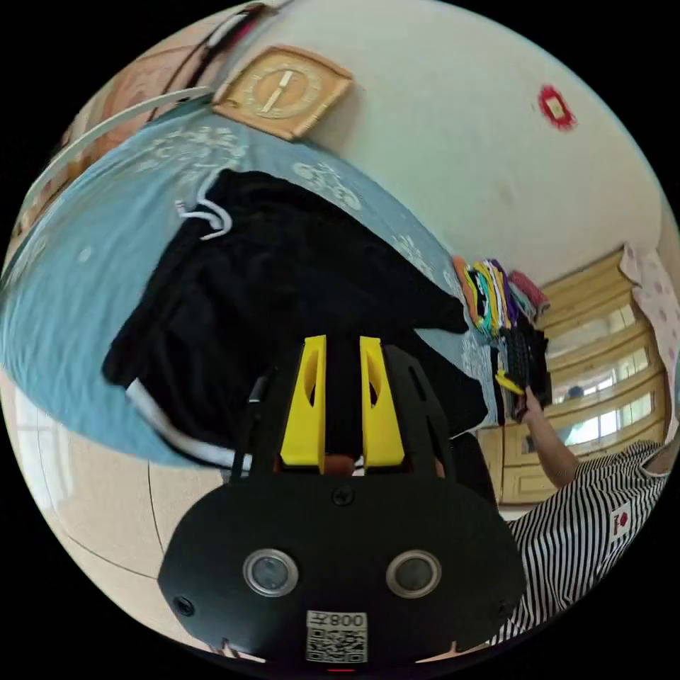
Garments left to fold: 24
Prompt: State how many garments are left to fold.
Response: There are 24 garments left to fold.

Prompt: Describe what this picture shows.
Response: A fisheye view shows a black and yellow gripper over a black garment on a light blue bed cover, with a pile of colorful clothes and a person in a striped shirt off to the right.

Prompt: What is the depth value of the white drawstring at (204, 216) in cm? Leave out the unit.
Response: 23.9

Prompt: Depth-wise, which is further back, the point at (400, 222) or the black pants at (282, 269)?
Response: point at (400, 222)

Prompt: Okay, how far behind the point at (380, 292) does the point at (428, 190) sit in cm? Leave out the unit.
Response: 33.0

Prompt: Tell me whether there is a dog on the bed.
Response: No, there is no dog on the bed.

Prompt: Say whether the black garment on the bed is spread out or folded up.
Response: Spread out

